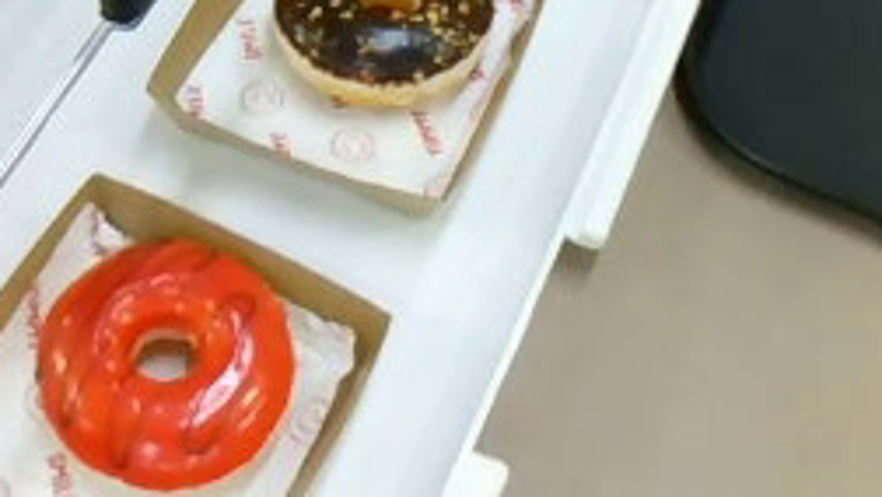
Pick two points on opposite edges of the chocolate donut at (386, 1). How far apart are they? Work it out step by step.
True size ≈ 9.2 cm
Edge pixels: (274, 14), (491, 14)
Apparent size = 491 − 274 = 217 px
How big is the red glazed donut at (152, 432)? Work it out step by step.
True size ≈ 8.8 cm
Edge pixels: (40, 364), (292, 364)
Apparent size = 292 − 40 = 252 px
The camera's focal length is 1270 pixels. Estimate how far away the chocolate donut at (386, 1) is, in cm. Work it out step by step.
Distance = focal length × true size / apparent size = 1270 × 9.2 / 217 = 53.8 cm
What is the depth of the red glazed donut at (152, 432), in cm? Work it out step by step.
Distance = focal length × true size / apparent size = 1270 × 8.8 / 252 = 44.3 cm
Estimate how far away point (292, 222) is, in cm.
50.6
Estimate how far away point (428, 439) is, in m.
0.460
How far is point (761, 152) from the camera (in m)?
0.534
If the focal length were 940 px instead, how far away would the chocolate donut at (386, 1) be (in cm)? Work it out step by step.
Distance = focal length × true size / apparent size = 940 × 9.2 / 217 = 39.9 cm
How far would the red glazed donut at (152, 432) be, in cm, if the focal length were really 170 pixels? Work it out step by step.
Distance = focal length × true size / apparent size = 170 × 8.8 / 252 = 5.9 cm
